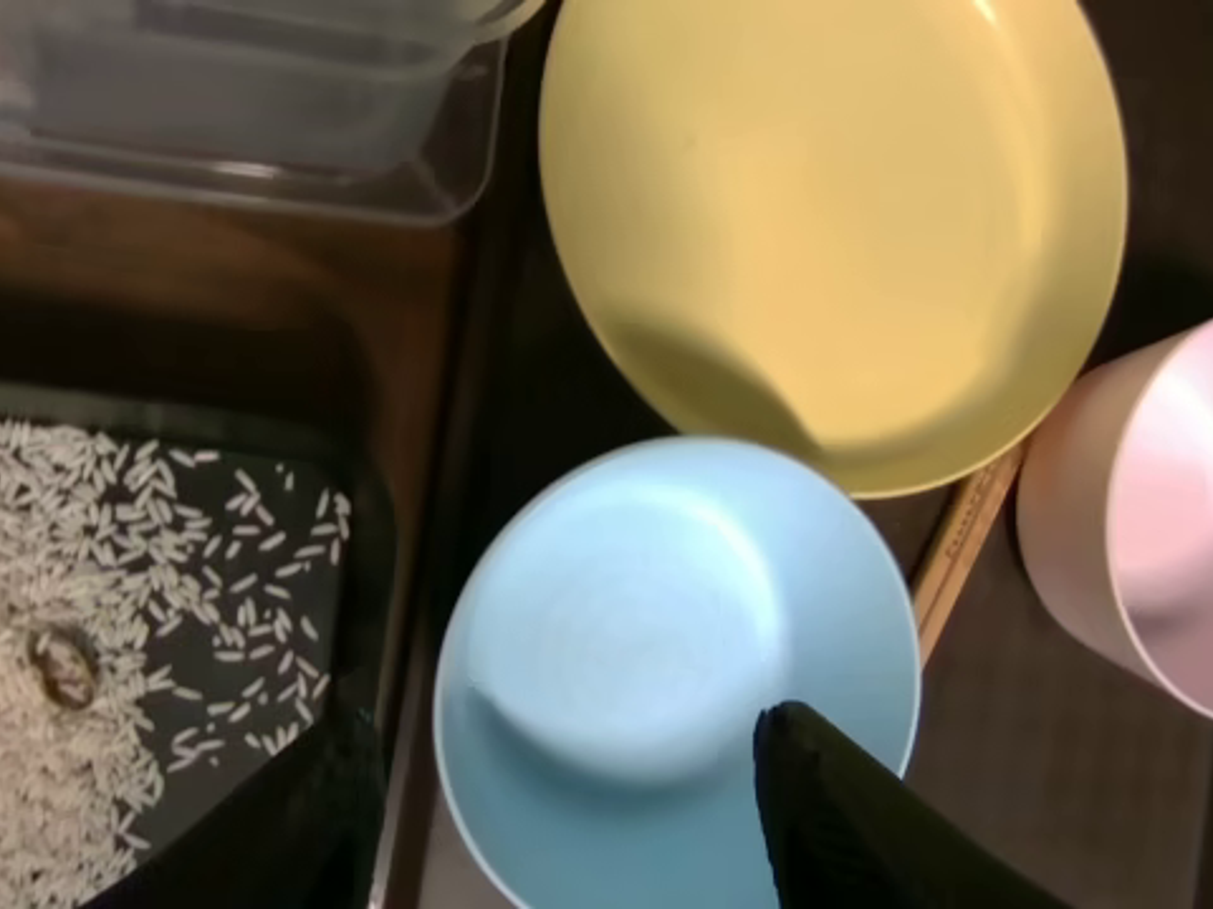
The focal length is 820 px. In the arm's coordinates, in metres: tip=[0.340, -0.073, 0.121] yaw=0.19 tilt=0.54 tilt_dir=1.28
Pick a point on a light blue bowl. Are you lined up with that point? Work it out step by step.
Light blue bowl: pixel (688, 597)
Where the gripper would land: (452, 618)
Offset right in the image: about 0.074 m
Offset up in the image: about -0.004 m
Image right, in the arm's axes = (cos(yaw), sin(yaw)) = (cos(0.19), sin(0.19)) = (0.982, 0.189)
Image up, in the arm's axes = (-sin(yaw), cos(yaw)) = (-0.189, 0.982)
Move = offset right * image right + offset up * image up = 0.074 * (0.982, 0.189) + (-0.004) * (-0.189, 0.982) = (0.073, 0.010) m
New position = tip + move = (0.340, -0.073) + (0.073, 0.010) = (0.413, -0.063) m
Distance to move = sqrt(0.073^2 + 0.010^2) = 0.074 m
Lined up (within 0.02 m)? 0.074 >= 0.02, so no
